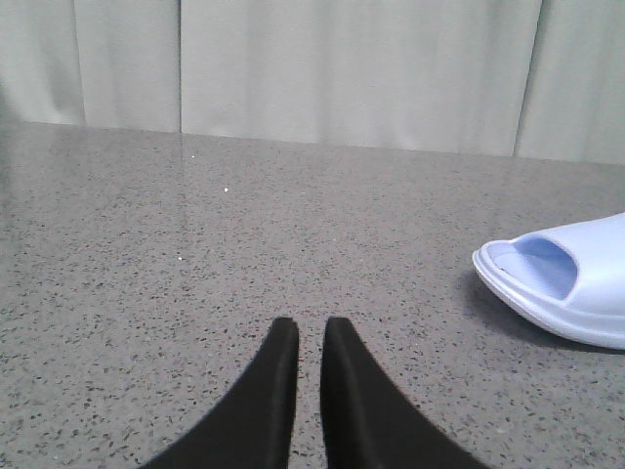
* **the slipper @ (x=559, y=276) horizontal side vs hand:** right
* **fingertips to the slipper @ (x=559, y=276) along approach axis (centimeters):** 15.9
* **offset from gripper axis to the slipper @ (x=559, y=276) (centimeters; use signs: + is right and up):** (14.9, -6.3)
